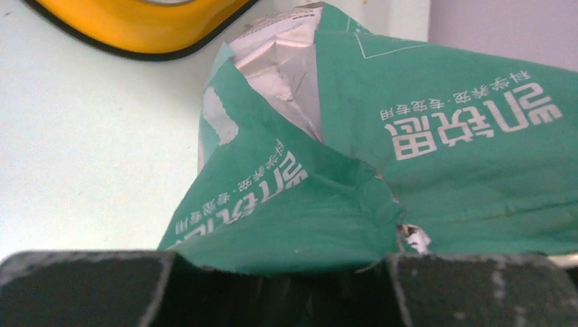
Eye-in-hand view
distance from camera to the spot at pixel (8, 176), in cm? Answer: 22.5 centimeters or so.
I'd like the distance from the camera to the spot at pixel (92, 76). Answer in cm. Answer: Roughly 25.4 centimeters from the viewpoint.
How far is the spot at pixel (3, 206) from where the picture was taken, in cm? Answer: Roughly 22.5 centimeters from the viewpoint.
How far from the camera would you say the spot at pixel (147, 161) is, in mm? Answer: 294 millimeters from the camera.
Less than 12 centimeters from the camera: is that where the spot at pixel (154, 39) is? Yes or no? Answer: no
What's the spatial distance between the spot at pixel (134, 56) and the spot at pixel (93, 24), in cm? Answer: 4.1 centimeters or so.
